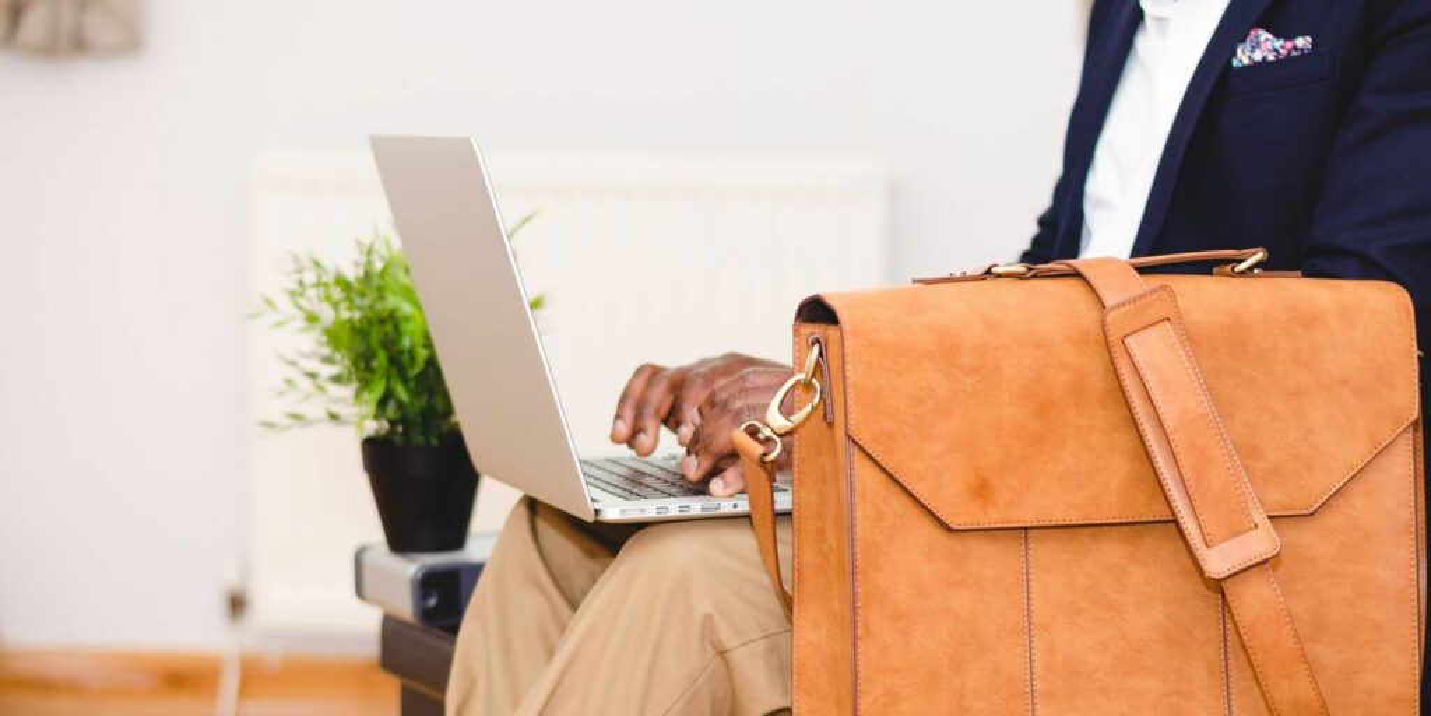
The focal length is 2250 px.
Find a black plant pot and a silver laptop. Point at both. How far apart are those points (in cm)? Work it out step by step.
Black plant pot: at (421, 492), depth ≈ 182.9 cm
Silver laptop: at (510, 348), depth ≈ 136.9 cm
Difference in the image plane ≈ 16.2 cm
Depth difference = 182.9 - 136.9 = 46.0 cm
Straight-line distance = √(difference in the image plane² + depth difference²) = √(16.2² + 46.0²) = 48.8 cm
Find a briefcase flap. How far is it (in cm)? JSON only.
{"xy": [1066, 413], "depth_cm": 119.6}
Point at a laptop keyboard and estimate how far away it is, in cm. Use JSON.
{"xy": [643, 478], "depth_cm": 145.6}
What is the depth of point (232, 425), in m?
2.414
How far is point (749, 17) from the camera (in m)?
2.362
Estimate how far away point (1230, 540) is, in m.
1.184
